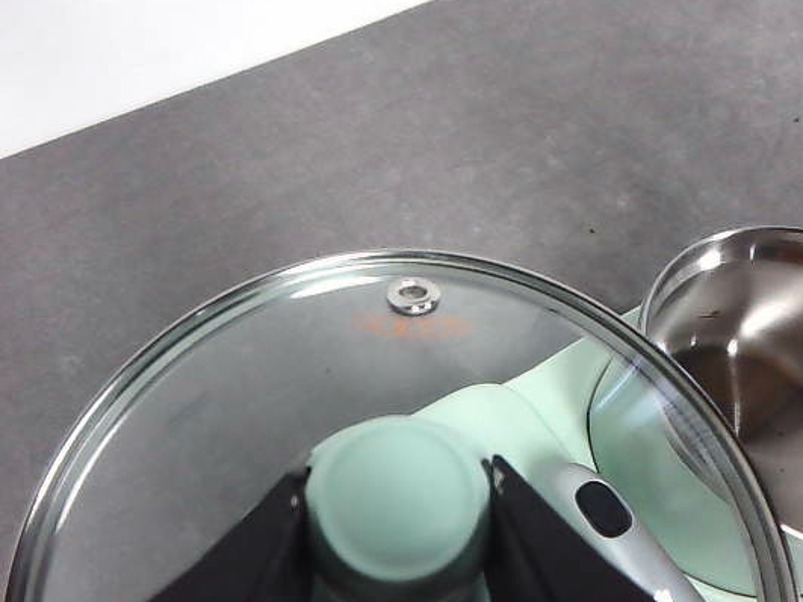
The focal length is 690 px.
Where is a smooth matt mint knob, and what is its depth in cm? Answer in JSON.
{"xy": [398, 484], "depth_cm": 10.5}
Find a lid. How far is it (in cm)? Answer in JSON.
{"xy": [207, 416], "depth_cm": 15.8}
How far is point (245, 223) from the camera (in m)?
0.51
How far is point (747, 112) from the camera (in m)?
0.58
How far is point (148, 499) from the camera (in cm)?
14.6
